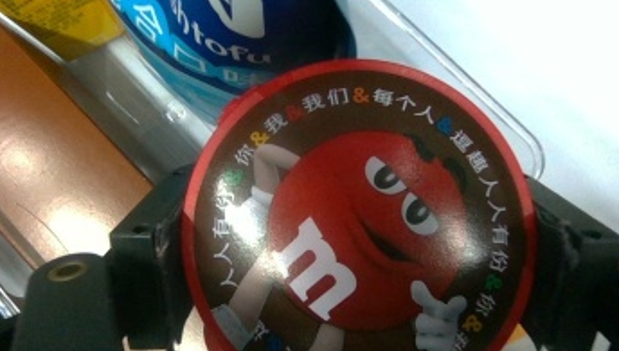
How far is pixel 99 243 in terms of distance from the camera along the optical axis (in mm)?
132

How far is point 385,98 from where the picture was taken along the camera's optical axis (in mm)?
78

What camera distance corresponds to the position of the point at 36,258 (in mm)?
130

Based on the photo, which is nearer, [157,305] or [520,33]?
[157,305]

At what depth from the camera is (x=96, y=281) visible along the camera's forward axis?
6.1 centimetres

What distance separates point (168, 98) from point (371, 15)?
0.397 ft

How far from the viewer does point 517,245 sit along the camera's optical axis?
7.8 cm

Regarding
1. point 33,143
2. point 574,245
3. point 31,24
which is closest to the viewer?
point 574,245

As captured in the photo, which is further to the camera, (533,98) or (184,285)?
(533,98)

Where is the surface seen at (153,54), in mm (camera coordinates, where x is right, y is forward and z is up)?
(-48, 119, 37)

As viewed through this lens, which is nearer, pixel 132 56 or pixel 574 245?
pixel 574 245

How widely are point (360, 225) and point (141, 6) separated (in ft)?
0.252

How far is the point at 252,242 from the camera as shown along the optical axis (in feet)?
0.258

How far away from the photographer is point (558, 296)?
0.229 ft

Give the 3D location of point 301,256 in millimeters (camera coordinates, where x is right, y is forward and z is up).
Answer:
(-2, 79, -16)

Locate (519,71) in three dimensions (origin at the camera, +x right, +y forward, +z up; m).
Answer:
(0.118, 0.220, 0.059)

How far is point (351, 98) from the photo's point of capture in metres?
0.078

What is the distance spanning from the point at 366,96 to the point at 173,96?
0.497 ft

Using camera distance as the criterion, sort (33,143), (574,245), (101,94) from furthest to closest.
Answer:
(101,94) > (33,143) > (574,245)

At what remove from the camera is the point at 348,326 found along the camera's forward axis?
0.078m

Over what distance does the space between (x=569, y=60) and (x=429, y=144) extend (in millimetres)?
200

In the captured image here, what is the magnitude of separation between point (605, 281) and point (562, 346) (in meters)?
0.014
